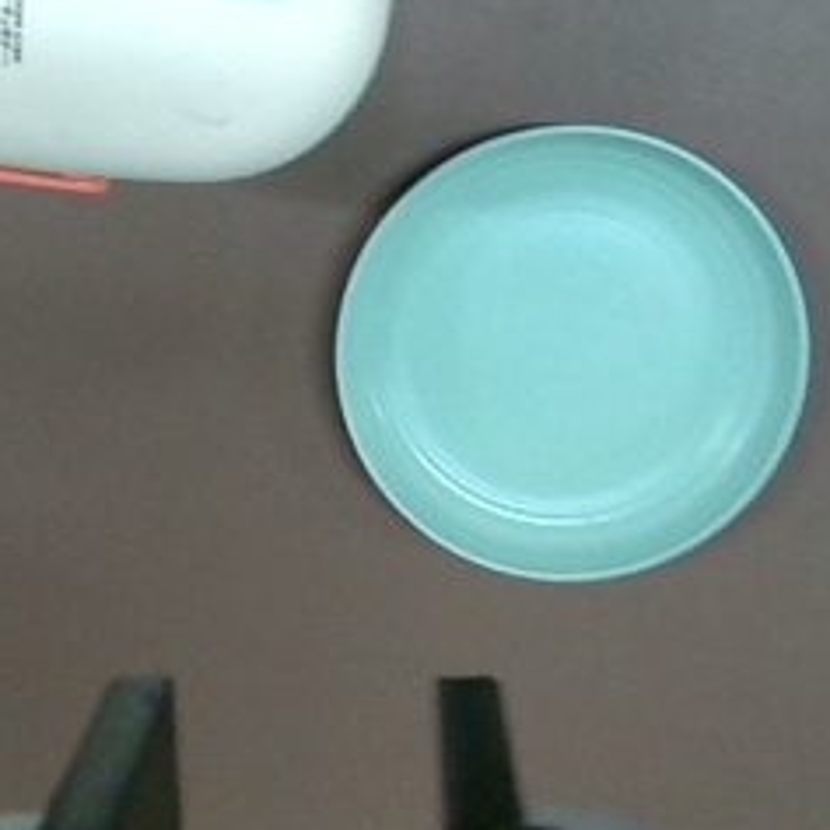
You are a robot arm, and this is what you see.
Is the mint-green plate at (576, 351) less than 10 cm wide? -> No
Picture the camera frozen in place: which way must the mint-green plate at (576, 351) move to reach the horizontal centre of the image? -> Left
